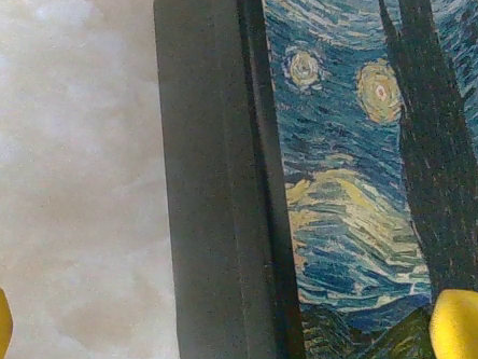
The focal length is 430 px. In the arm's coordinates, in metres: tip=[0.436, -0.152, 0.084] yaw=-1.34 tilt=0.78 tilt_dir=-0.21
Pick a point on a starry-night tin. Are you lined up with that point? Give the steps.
Starry-night tin: pixel (385, 110)
Where the gripper would land if lowered straight down: (220, 311)
Error right in the picture ≈ 0.034 m
Error up in the picture ≈ 0.045 m
Picture right, in the arm's axes = (cos(yaw), sin(yaw)) = (cos(-1.34), sin(-1.34)) = (0.229, -0.973)
Picture up, in the arm's axes = (-sin(yaw), cos(yaw)) = (0.973, 0.229)
Move = error right × picture right + error up × picture up = 0.034 × (0.229, -0.973) + 0.045 × (0.973, 0.229) = (0.052, -0.023) m
Target = tip + move = (0.436, -0.152) + (0.052, -0.023) = (0.488, -0.175) m
Distance to move = √(0.052² + (-0.023)²) = 0.057 m
Lined up (within 0.02 m)? 0.057 ≥ 0.02, so no
